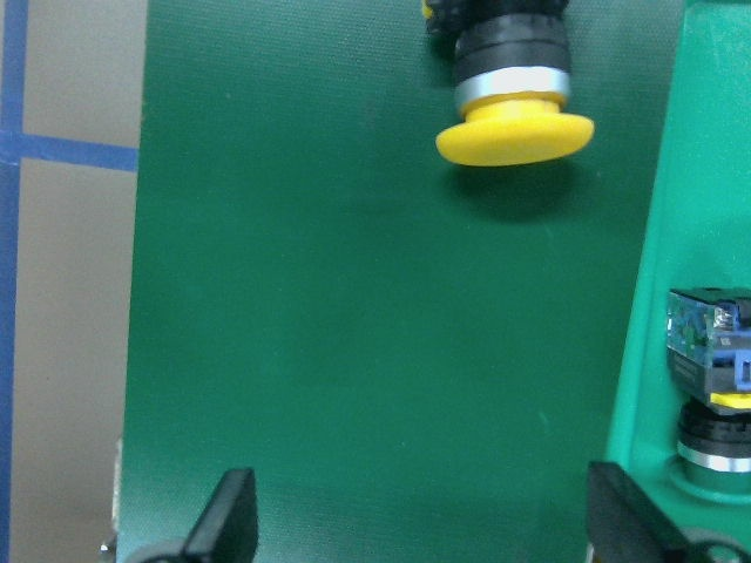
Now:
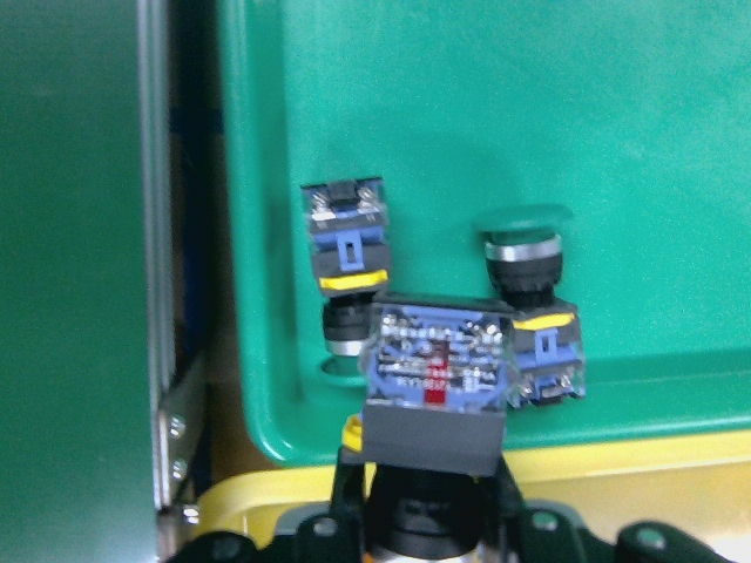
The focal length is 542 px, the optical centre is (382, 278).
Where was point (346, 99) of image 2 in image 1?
[722, 207]
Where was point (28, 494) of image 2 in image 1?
out of view
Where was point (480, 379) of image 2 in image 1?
out of view
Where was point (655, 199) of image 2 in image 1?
out of view
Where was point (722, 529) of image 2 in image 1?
out of view
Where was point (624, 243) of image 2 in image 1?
out of view
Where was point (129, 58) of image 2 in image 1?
[643, 190]
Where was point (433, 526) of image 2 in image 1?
out of view
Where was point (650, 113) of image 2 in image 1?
out of view
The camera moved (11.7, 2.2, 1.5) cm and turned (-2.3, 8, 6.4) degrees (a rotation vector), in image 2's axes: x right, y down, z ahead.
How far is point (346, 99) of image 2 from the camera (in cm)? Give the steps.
Same point in image 1: (722, 207)
Lens distortion: small
Corrected for the turn = (722, 207) rotated by (2.3, -8, -6.4) degrees = (616, 160)
Disparity in x = 616 − 346 = 270 px
Pixels from centre = 616 − 382 = 234 px
Depth = (focal length × move right − pixels from centre × move ahead) / disparity = (542 × 11.7 − 234 × 1.5) / 270 = (6341.4 − 351) / 270 = 5990.4 / 270 = 22.2 cm
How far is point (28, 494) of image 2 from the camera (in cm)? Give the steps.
Same point in image 1: out of view, so can't triangulate
Depth ≈ 16.1 cm
